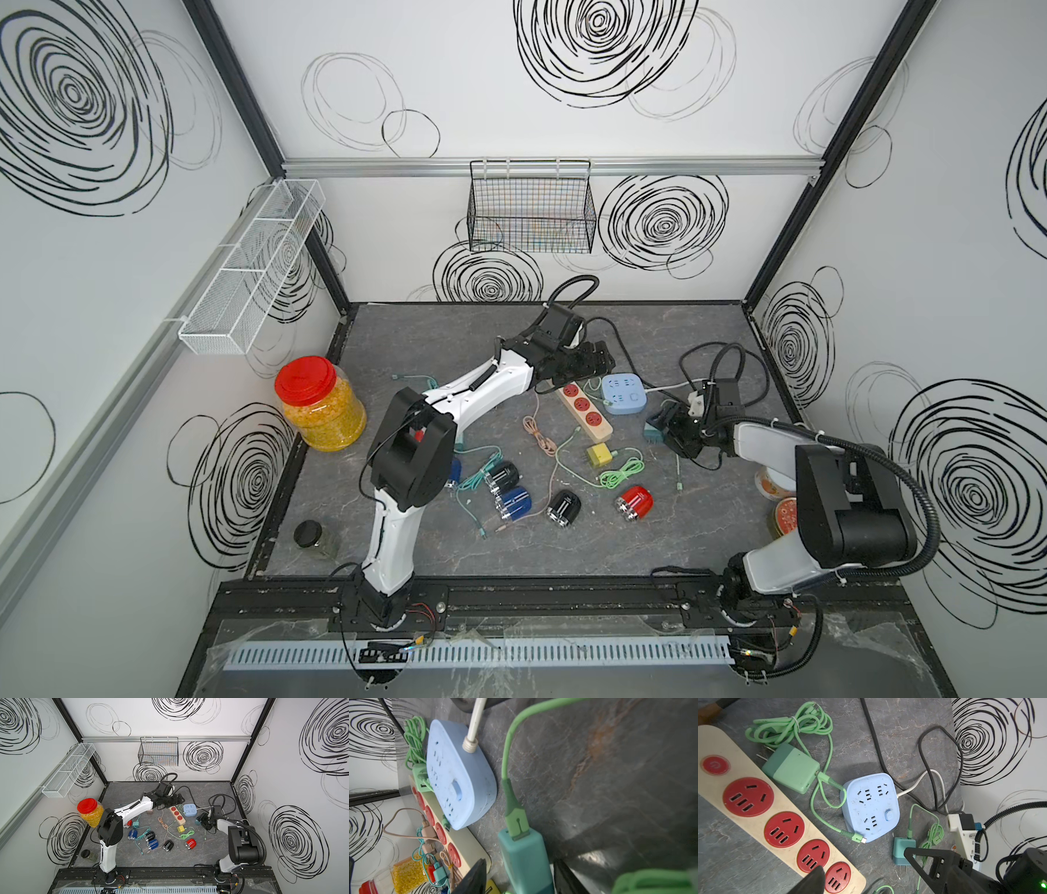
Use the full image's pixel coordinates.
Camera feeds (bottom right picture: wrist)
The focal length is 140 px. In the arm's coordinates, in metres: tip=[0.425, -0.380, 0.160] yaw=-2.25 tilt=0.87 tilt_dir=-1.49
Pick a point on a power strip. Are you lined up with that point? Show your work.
Power strip: pixel (767, 813)
Going straight down, the gripper lands at: (827, 838)
Offset right in the picture: about -0.062 m
Offset up in the picture: about 0.032 m
Picture right, in the arm's axes = (cos(yaw), sin(yaw)) = (cos(-2.25), sin(-2.25)) = (-0.628, -0.778)
Picture up, in the arm's axes = (-sin(yaw), cos(yaw)) = (0.778, -0.628)
Move = offset right * picture right + offset up * picture up = -0.062 * (-0.628, -0.778) + 0.032 * (0.778, -0.628) = (0.064, 0.028) m
New position = tip + move = (0.425, -0.380) + (0.064, 0.028) = (0.489, -0.352) m
Distance to move = sqrt(0.064^2 + 0.028^2) = 0.070 m
Lined up (within 0.02 m)? 0.070 >= 0.02, so no
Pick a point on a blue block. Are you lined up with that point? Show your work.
Blue block: pixel (871, 807)
Going straight down, the gripper lands at: (827, 838)
Offset right in the picture: about 0.066 m
Offset up in the picture: about 0.036 m
Picture right, in the arm's axes = (cos(yaw), sin(yaw)) = (cos(-2.25), sin(-2.25)) = (-0.628, -0.778)
Picture up, in the arm's axes = (-sin(yaw), cos(yaw)) = (0.778, -0.628)
Move = offset right * picture right + offset up * picture up = 0.066 * (-0.628, -0.778) + 0.036 * (0.778, -0.628) = (-0.013, -0.074) m
New position = tip + move = (0.425, -0.380) + (-0.013, -0.074) = (0.412, -0.454) m
Distance to move = sqrt((-0.013)^2 + (-0.074)^2) = 0.075 m
Lined up (within 0.02 m)? 0.075 >= 0.02, so no
